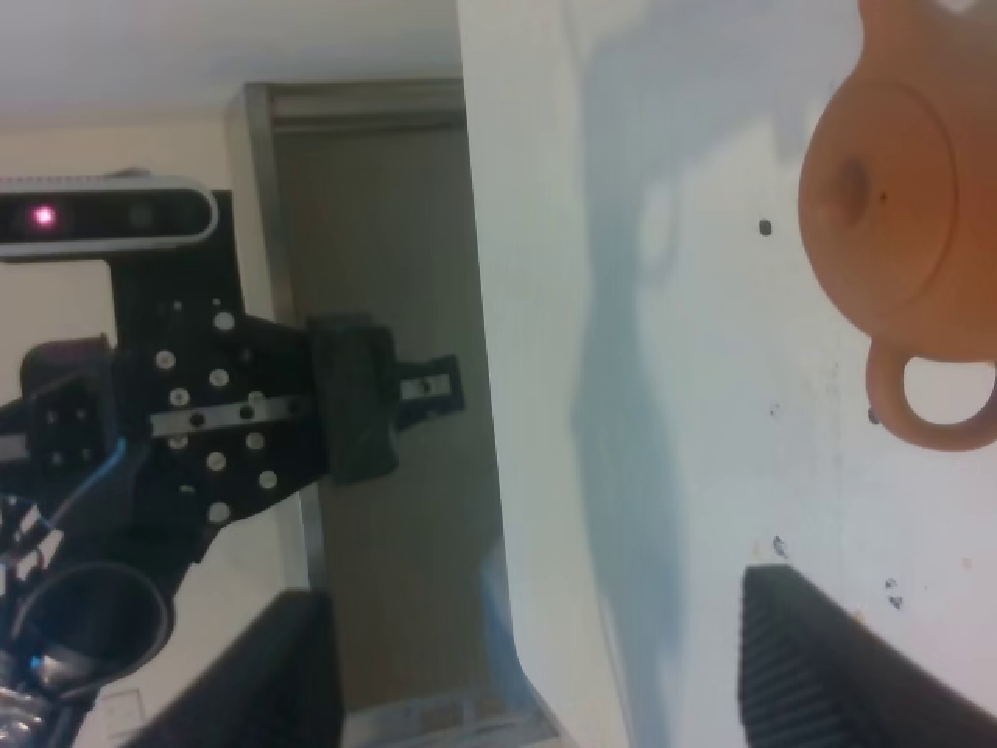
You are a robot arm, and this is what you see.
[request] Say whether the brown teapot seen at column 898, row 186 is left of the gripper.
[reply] no
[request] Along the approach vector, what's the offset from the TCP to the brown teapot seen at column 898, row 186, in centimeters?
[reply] 14.5
